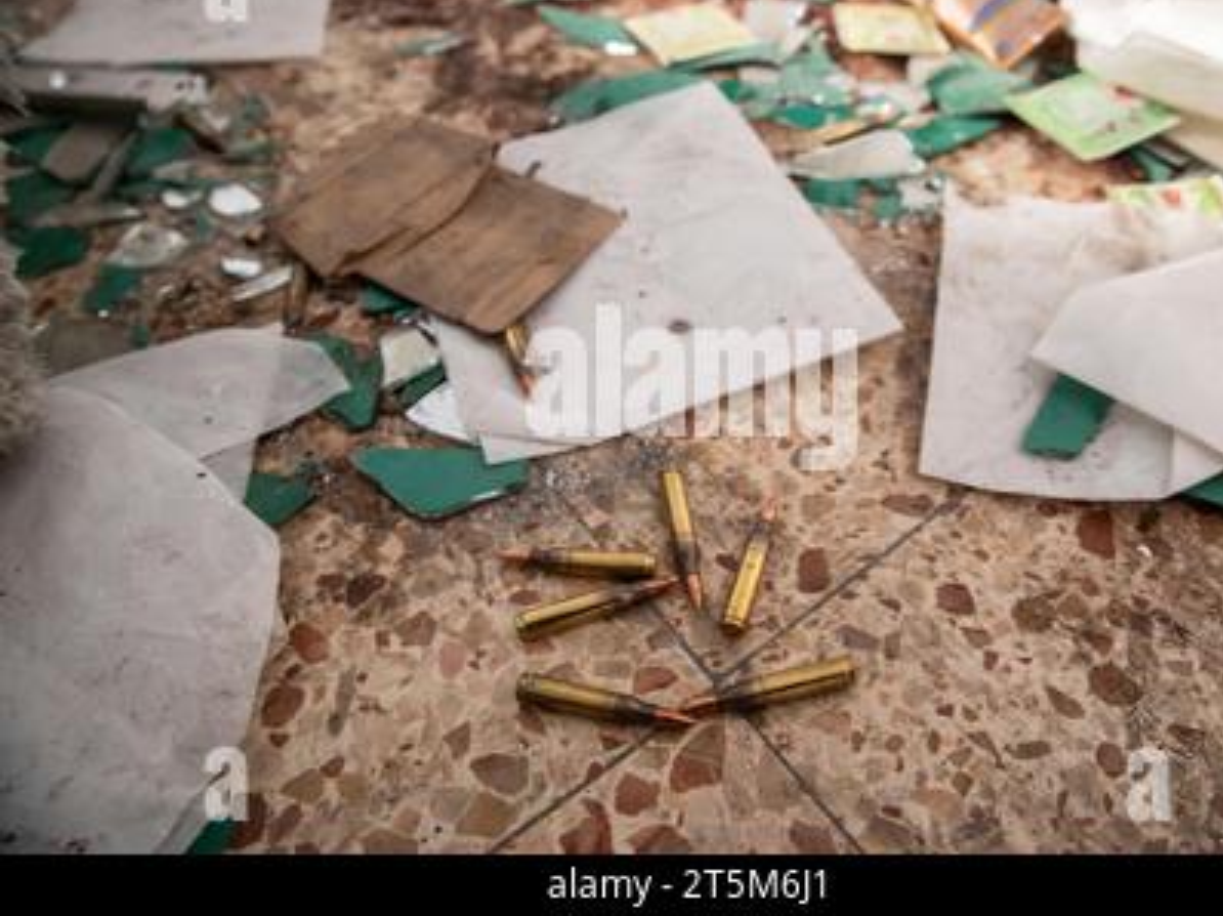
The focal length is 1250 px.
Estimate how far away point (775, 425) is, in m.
0.494
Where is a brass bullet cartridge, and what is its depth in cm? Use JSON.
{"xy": [597, 702], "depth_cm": 41.5}
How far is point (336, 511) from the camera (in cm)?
46.9
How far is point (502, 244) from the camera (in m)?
0.540
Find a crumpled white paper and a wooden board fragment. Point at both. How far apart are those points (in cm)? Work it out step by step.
Crumpled white paper: at (665, 278), depth ≈ 53.6 cm
Wooden board fragment: at (496, 253), depth ≈ 53.7 cm
Difference across the image ≈ 7.3 cm
Depth difference = 53.7 - 53.6 = 0.1 cm
Straight-line distance = √(difference across the image² + depth difference²) = √(7.3² + 0.1²) = 7.3 cm
